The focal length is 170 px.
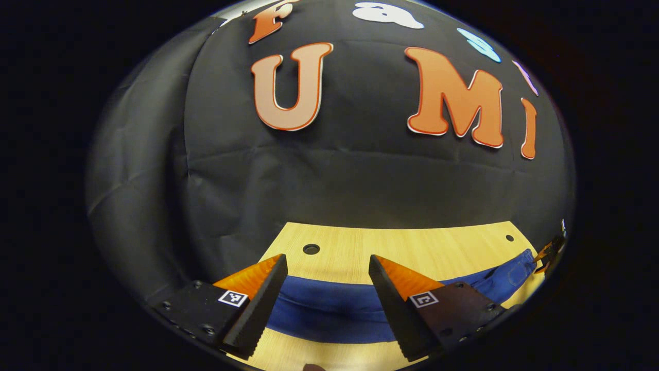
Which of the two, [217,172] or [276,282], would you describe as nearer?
[276,282]

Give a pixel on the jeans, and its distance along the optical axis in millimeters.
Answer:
[329,309], 274 millimeters

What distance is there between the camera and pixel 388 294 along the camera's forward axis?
85mm

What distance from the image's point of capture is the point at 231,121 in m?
0.414

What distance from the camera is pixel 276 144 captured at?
17.74 inches

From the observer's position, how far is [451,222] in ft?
1.661

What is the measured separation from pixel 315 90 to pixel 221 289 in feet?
1.393

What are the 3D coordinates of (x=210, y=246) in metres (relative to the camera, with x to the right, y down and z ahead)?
(-0.546, 0.301, 0.571)

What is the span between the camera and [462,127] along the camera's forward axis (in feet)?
0.993

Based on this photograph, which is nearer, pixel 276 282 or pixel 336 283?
pixel 276 282

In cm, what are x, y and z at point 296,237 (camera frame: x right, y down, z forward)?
(-11.6, 20.0, 56.3)

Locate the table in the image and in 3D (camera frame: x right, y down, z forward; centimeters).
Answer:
(412,247), at (28.4, 22.6, 48.1)

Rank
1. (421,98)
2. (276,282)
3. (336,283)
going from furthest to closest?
(336,283), (421,98), (276,282)

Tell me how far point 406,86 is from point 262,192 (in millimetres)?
582

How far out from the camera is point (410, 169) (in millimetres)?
409

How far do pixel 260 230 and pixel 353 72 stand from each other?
72.8cm

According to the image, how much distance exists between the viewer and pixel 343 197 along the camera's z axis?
515 mm

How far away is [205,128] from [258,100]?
23.4 centimetres

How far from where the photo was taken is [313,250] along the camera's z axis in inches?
19.58
